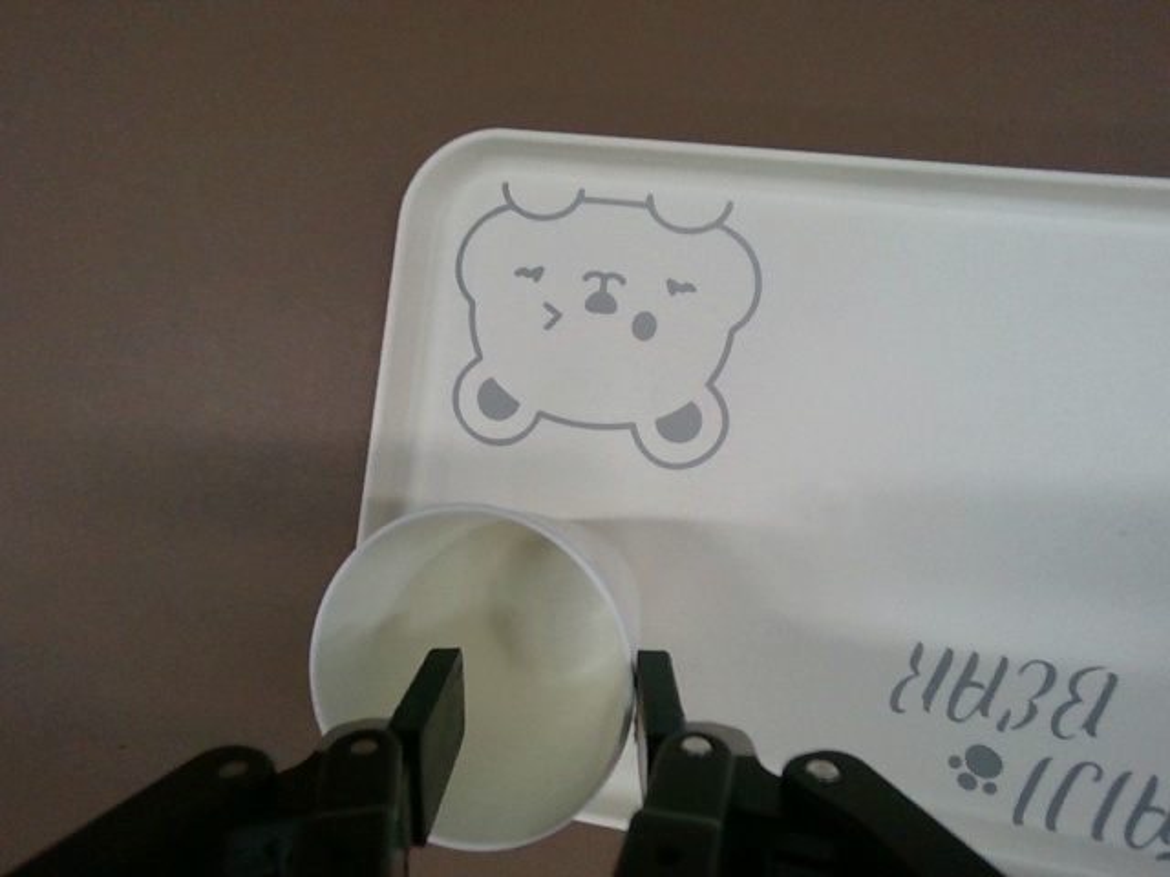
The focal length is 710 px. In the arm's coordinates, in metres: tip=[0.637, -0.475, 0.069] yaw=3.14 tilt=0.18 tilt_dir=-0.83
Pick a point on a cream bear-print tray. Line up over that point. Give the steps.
Cream bear-print tray: at (850, 393)
Spot straight below the gripper: (584, 646)
Gap right in the image ≈ 0.088 m
Gap up in the image ≈ 0.081 m
Image right, in the arm's axes = (cos(yaw), sin(yaw)) = (cos(3.14), sin(3.14)) = (-1.000, 0.002)
Image up, in the arm's axes = (-sin(yaw), cos(yaw)) = (-0.002, -1.000)
Move = gap right × image right + gap up × image up = 0.088 × (-1.000, 0.002) + 0.081 × (-0.002, -1.000) = (-0.088, -0.081) m
Goal = tip + move = (0.637, -0.475) + (-0.088, -0.081) = (0.549, -0.556) m
Distance to move = √((-0.088)² + (-0.081)²) = 0.120 m
Lined up already (within 0.02 m)? 0.120 ≥ 0.02, so no
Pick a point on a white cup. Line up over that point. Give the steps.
White cup: at (525, 592)
Spot straight below the gripper: (584, 646)
Gap right in the image ≈ -0.020 m
Gap up in the image ≈ 0.017 m
Image right, in the arm's axes = (cos(yaw), sin(yaw)) = (cos(3.14), sin(3.14)) = (-1.000, 0.002)
Image up, in the arm's axes = (-sin(yaw), cos(yaw)) = (-0.002, -1.000)
Move = gap right × image right + gap up × image up = -0.020 × (-1.000, 0.002) + 0.017 × (-0.002, -1.000) = (0.020, -0.017) m
Goal = tip + move = (0.637, -0.475) + (0.020, -0.017) = (0.657, -0.492) m
Distance to move = √(0.020² + (-0.017)²) = 0.026 m
Lined up already (within 0.02 m)? 0.026 ≥ 0.02, so no
